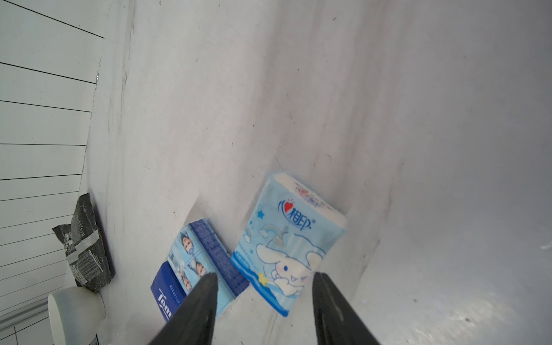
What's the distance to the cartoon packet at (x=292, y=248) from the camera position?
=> 12.0 centimetres
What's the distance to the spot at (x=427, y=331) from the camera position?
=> 11.4 centimetres
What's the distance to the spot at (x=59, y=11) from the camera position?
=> 26.8 centimetres
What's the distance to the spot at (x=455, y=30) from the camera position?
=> 9.7 centimetres
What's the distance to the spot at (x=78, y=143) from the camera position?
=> 39.9 centimetres
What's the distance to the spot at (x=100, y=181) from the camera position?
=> 34.5 centimetres
